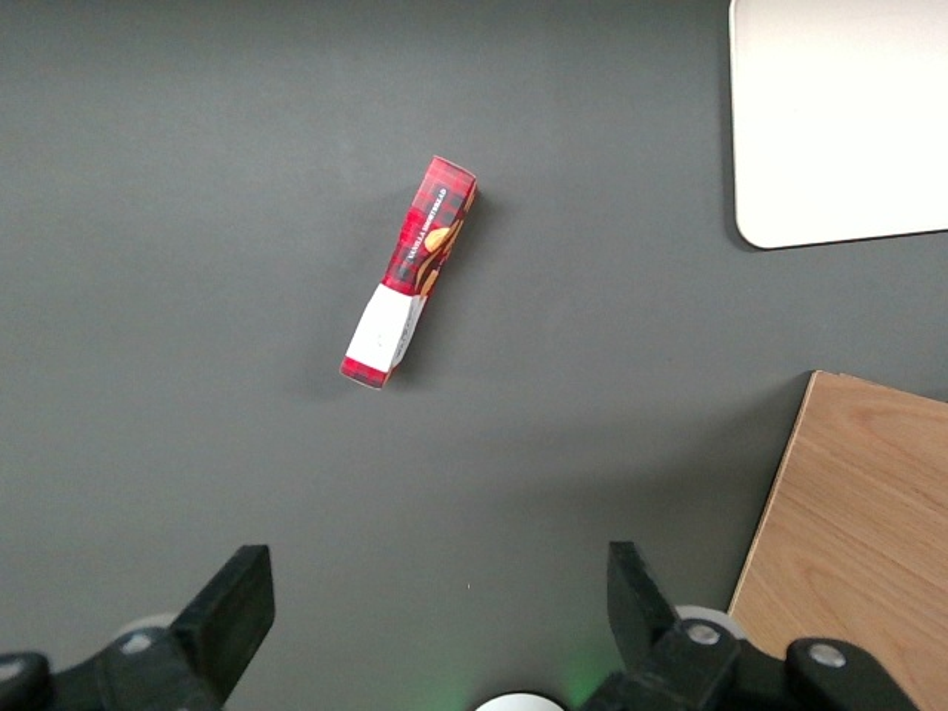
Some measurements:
### is the gripper right of the box located at (411, 273)
Write 1 for yes and 0 for no.
1

### The box located at (411, 273): how far above or below the gripper axis, as the wrist camera sees it? [millimeters] Count down as positive.
-73

